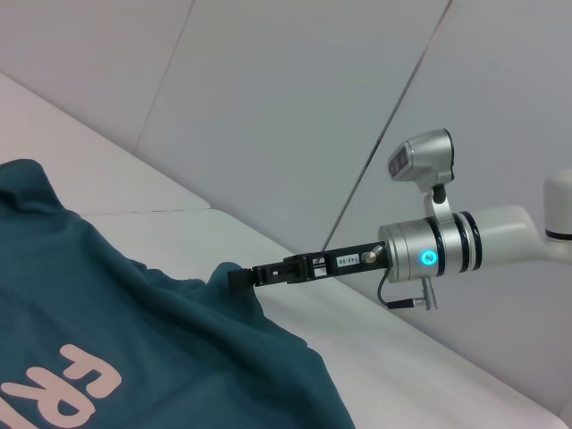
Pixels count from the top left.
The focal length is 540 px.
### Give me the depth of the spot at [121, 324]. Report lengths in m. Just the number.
0.424

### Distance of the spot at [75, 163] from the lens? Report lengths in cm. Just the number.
75.6

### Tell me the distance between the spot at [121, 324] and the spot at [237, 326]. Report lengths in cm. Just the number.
8.9

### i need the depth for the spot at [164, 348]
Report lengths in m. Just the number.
0.422

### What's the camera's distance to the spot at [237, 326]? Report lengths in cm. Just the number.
43.0

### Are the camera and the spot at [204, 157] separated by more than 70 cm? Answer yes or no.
yes

